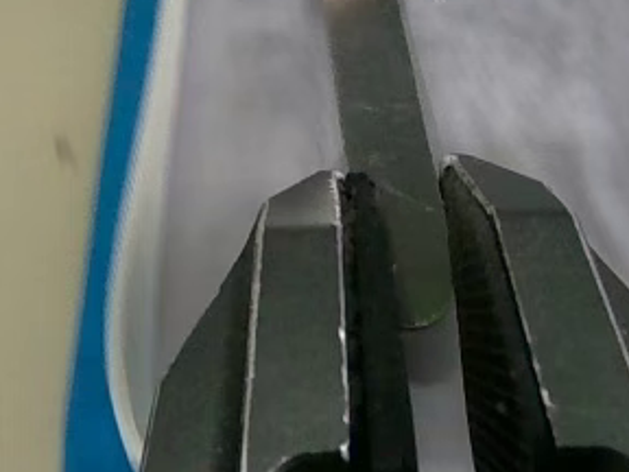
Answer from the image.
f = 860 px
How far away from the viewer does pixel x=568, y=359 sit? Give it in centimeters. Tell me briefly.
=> Depth: 6.4 cm.
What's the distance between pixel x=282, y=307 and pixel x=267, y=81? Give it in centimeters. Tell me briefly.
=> They're about 5.4 cm apart.
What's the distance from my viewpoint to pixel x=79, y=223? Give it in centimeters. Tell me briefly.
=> Maybe 11.1 cm.
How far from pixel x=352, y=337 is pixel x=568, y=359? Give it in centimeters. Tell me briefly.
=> Somewhere around 1.6 cm.
